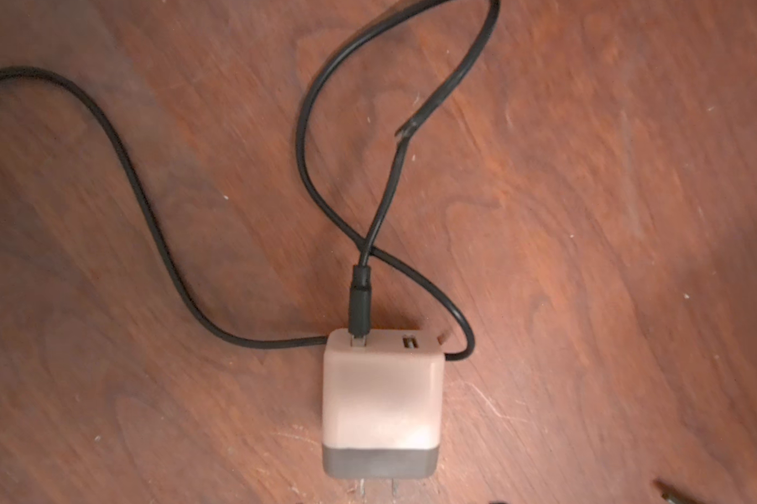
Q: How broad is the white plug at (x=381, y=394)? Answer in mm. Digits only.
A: 41
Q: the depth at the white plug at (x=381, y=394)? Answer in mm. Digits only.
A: 126
